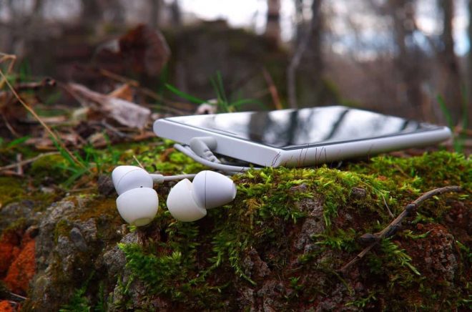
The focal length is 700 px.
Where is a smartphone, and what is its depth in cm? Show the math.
Pixel: (301, 134)
Opposite edges: (155, 132), (449, 136)
Apparent span = sqrt((449 - 155)**2 + (136 - 132)**2) = 294 px
Actual span ~ 11.9 cm
Depth = focal length * actual span / apparent span = 700 * 11.9 / 294 = 28.3 cm
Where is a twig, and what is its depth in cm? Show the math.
Pixel: (397, 222)
Opposite edges: (338, 270), (458, 186)
Apparent span = sqrt((458 - 338)**2 + (270 - 186)**2) = 146 px
Actual span ~ 4.7 cm
Depth = focal length * actual span / apparent span = 700 * 4.7 / 146 = 22.5 cm
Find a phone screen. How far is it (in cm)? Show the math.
Pixel: (304, 125)
Opposite edges: (166, 119), (439, 127)
Apparent span = sqrt((439 - 166)**2 + (127 - 119)**2) = 273 px
Actual span ~ 11.5 cm
Depth = focal length * actual span / apparent span = 700 * 11.5 / 273 = 29.5 cm
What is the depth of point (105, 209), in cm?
26.3
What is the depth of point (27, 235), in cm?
27.6
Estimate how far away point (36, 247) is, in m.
0.268
